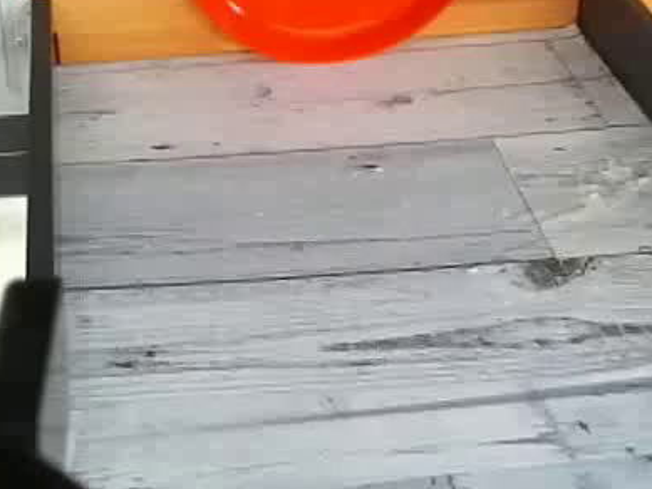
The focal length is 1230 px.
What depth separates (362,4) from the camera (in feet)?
2.390

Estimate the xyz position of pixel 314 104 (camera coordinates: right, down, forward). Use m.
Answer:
(-0.007, -0.079, 0.687)

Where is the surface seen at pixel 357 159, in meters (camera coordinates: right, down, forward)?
(0.016, -0.044, 0.642)

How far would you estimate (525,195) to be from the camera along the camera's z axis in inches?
24.46

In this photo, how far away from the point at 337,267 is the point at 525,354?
0.311 feet

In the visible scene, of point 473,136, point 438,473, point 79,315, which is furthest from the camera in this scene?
point 473,136

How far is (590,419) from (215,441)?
0.145 m

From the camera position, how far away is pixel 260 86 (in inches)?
27.65

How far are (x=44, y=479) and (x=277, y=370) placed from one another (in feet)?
1.304

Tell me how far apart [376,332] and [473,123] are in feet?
0.624

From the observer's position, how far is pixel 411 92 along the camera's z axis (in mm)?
702

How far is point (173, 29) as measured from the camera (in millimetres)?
723

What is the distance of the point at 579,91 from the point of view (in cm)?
71.2

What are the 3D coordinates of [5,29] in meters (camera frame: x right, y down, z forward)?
(-0.188, -0.127, 0.702)

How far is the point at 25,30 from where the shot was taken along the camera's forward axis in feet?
2.316

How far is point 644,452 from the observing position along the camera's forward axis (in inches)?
18.79

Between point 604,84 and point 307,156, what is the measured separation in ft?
0.617

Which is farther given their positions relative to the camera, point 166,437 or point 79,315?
point 79,315

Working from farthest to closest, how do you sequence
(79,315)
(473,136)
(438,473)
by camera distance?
1. (473,136)
2. (79,315)
3. (438,473)

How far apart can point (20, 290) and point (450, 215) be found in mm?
469

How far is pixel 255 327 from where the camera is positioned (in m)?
0.525

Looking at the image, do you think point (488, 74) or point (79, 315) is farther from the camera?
point (488, 74)
